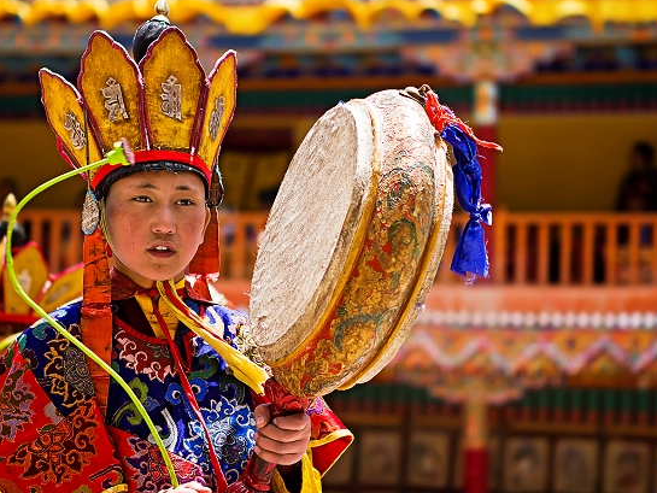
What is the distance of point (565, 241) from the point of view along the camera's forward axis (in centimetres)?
1168

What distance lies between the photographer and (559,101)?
13732 millimetres

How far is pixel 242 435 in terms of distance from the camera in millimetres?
3661

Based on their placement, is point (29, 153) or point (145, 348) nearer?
point (145, 348)

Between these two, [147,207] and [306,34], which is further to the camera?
[306,34]

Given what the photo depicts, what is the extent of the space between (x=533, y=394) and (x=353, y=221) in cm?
1058

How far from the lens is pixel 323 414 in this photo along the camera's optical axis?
381 centimetres

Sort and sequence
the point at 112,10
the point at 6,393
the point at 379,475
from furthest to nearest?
the point at 379,475 → the point at 112,10 → the point at 6,393

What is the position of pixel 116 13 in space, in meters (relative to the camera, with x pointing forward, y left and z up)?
(11.44, 1.36, 1.49)

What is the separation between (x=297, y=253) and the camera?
11.3ft

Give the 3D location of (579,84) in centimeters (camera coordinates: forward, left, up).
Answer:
(1366, -192, 124)

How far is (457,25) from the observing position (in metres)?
11.4

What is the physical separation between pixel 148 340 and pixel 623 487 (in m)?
10.1

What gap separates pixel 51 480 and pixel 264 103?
36.0 feet

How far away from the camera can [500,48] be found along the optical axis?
11.6 metres

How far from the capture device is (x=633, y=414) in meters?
13.4

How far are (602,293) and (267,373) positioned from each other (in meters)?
8.13

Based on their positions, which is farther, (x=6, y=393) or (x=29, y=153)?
(x=29, y=153)

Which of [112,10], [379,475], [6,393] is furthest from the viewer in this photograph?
[379,475]

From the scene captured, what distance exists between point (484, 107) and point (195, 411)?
848 cm

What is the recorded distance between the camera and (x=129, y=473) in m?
3.57

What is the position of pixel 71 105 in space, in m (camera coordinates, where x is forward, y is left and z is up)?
(3.74, 0.54, 0.30)

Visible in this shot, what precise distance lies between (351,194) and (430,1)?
8.02 meters
